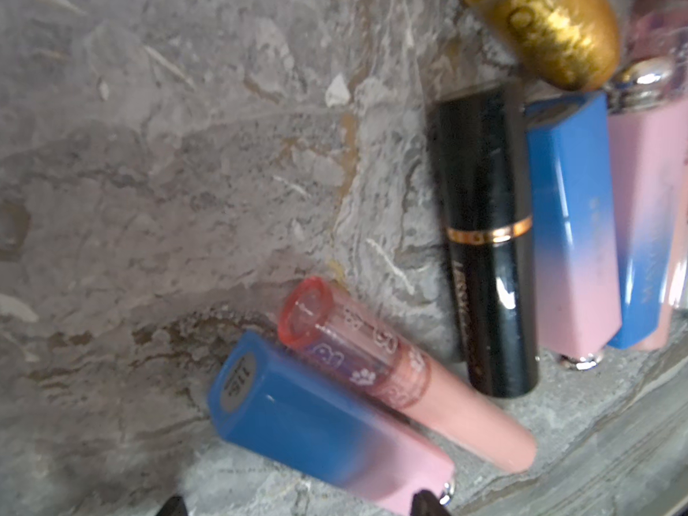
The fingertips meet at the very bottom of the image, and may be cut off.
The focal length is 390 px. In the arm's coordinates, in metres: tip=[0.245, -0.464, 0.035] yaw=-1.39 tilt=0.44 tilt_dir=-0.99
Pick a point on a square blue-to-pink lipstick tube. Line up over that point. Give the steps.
Square blue-to-pink lipstick tube: at (326, 439)
Spot straight below the gripper: (276, 460)
Gap right in the picture ≈ 0.006 m
Gap up in the picture ≈ 0.017 m
Picture right, in the arm's axes = (cos(yaw), sin(yaw)) = (cos(-1.39), sin(-1.39)) = (0.180, -0.984)
Picture up, in the arm's axes = (-sin(yaw), cos(yaw)) = (0.984, 0.180)
Move = gap right × picture right + gap up × picture up = 0.006 × (0.180, -0.984) + 0.017 × (0.984, 0.180) = (0.018, -0.003) m
Target = tip + move = (0.245, -0.464) + (0.018, -0.003) = (0.263, -0.467) m
Distance to move = √(0.018² + (-0.003)²) = 0.018 m
Lined up to begin with (within 0.02 m)? 0.018 < 0.02, so yes
